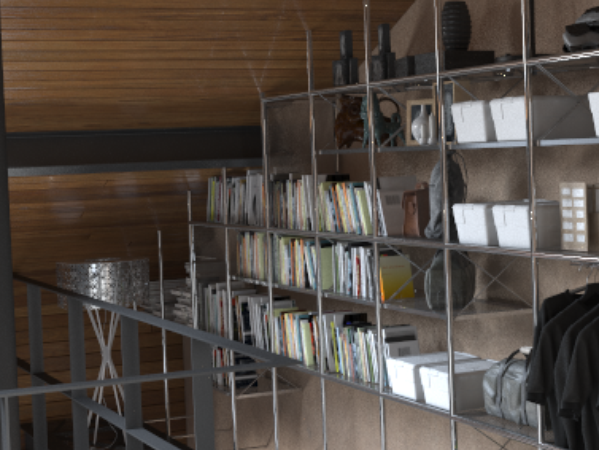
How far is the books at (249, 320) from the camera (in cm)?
686.2
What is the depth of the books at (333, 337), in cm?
588.7
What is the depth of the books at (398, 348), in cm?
542.8
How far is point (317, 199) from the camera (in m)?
5.95
